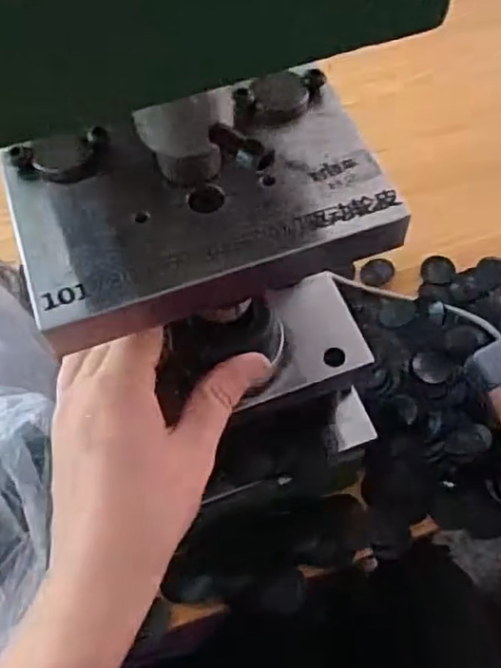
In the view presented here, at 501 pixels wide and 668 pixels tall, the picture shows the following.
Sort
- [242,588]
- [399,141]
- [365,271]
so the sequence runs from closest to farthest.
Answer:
[242,588], [365,271], [399,141]

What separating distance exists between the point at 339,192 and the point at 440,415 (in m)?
0.28

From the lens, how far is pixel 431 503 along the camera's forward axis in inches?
18.10

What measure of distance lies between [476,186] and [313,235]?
0.42 meters

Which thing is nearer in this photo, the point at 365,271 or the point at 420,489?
the point at 420,489

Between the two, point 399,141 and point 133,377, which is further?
point 399,141

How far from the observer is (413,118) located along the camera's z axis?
0.62 meters

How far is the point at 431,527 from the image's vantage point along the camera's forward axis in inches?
17.66

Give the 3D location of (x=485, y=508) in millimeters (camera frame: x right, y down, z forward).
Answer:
(168, 123, 455)

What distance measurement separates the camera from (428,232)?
1.912ft

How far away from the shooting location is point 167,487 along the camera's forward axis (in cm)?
27.1

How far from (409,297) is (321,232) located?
12.38 inches

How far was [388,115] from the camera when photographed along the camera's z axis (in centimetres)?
62.9

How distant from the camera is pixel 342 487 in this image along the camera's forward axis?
462mm

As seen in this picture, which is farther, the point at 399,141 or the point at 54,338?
the point at 399,141

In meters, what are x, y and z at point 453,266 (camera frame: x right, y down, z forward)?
(0.179, -0.059, 0.559)

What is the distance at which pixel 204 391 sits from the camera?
0.980 ft

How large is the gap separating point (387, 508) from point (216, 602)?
0.13 meters

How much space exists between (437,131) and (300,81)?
0.40 m

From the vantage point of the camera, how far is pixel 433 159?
616 millimetres

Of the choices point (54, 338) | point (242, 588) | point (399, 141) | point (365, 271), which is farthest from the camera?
point (399, 141)

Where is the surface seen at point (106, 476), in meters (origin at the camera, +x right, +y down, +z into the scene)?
(-0.055, 0.055, 0.259)

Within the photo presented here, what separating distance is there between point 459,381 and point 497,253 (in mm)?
146
